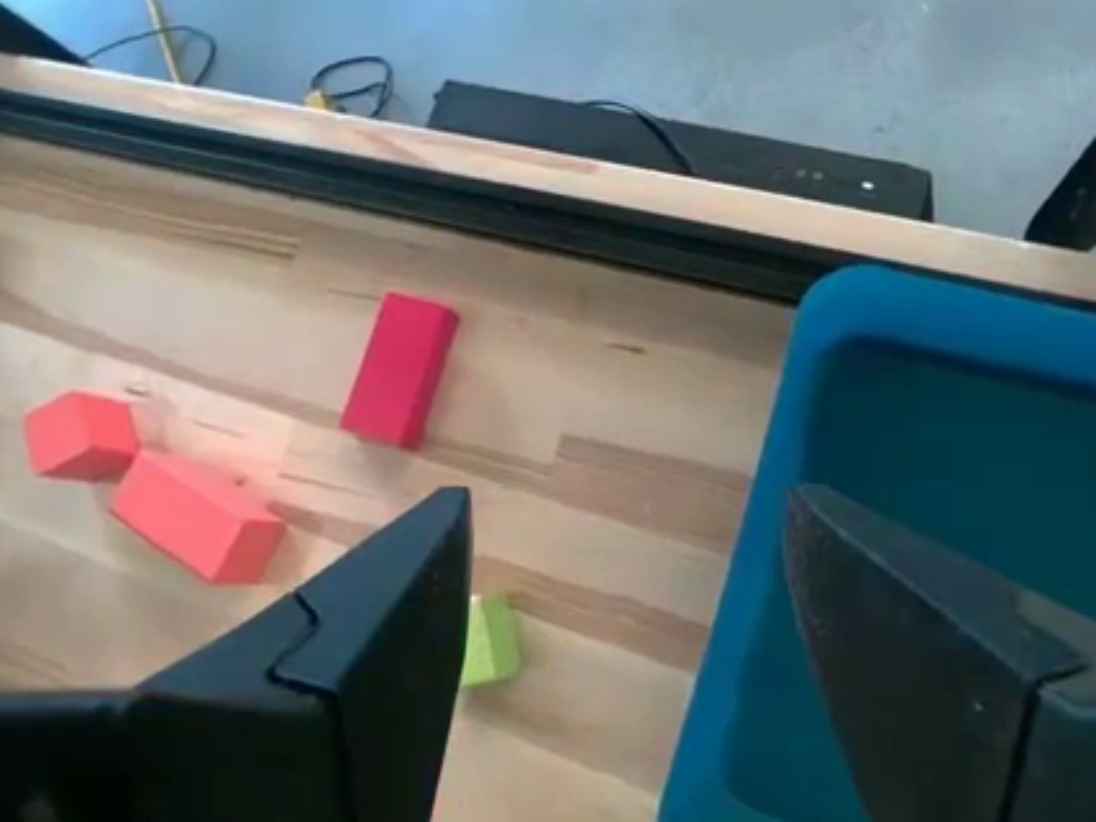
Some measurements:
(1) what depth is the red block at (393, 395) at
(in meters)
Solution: It's about 0.337 m away.
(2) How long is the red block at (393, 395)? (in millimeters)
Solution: Approximately 61 mm.
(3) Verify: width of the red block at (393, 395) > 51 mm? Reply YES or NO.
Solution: NO
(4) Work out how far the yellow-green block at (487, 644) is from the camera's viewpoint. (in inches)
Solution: I'd say 11.4 in.
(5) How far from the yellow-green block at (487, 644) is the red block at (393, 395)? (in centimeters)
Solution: About 10.7 cm apart.
